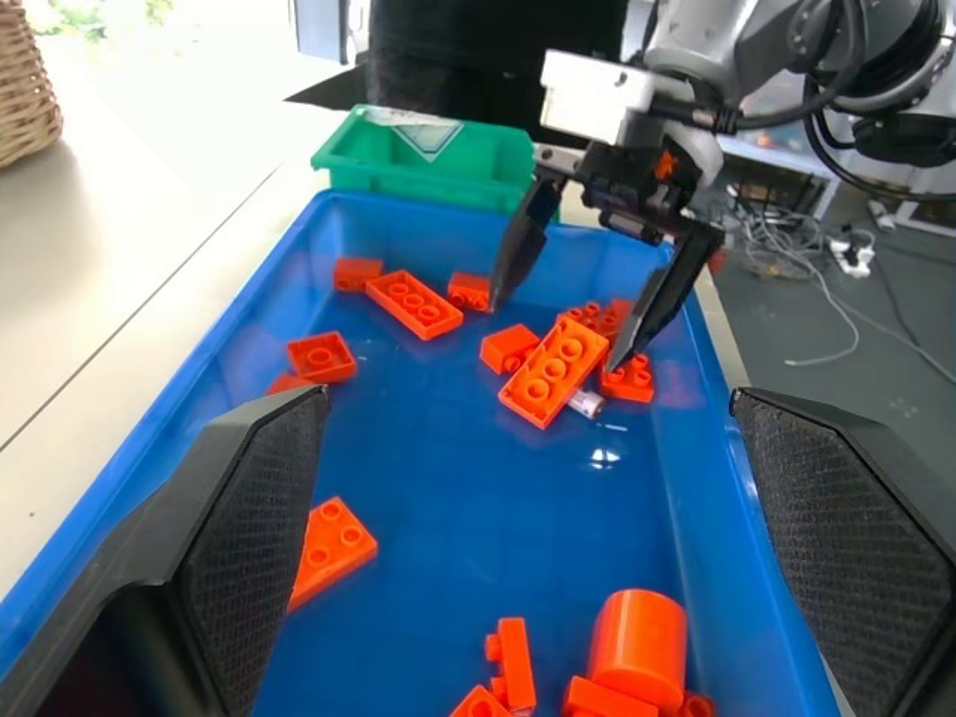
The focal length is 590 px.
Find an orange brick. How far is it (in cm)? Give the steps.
Position in the image: (556, 369)
Edges: (532, 353), (578, 389)
Apparent size = √((578 − 532)² + (389 − 353)²) = 58 px
True size ≈ 3.2 cm
Distance = focal length × true size ÷ apparent size = 590 × 3.2 ÷ 58 = 32.6 cm
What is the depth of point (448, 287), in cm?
38.2
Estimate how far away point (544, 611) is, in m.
0.233
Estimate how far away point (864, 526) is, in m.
0.068
